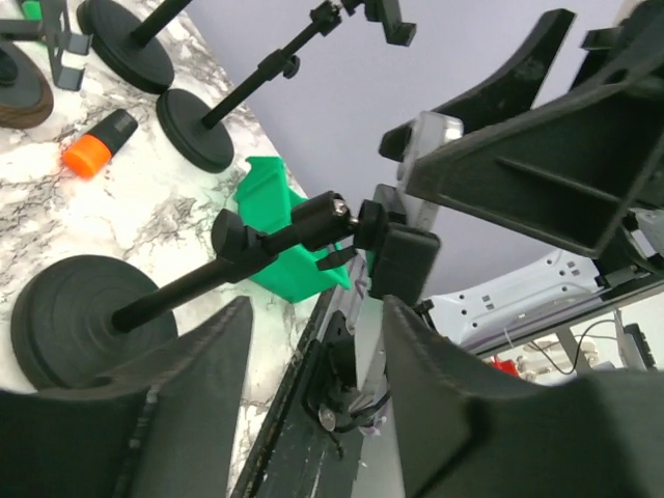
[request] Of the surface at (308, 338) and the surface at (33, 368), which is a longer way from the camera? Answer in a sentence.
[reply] Of the surface at (308, 338) and the surface at (33, 368), the one farther from the camera is the surface at (308, 338).
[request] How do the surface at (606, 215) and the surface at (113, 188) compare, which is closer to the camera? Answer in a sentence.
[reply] The surface at (606, 215) and the surface at (113, 188) differ in depth, and the closer of them is the surface at (606, 215).
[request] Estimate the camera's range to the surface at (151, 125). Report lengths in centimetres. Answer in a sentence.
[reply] The surface at (151, 125) appears at a camera distance of 44.3 cm.
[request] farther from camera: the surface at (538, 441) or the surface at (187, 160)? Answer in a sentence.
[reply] Between the surface at (538, 441) and the surface at (187, 160), the object deeper in the scene is the surface at (187, 160).
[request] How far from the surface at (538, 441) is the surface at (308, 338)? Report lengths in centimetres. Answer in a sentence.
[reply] Measured in 3D, the distance from the surface at (308, 338) to the surface at (538, 441) is 48.8 cm.
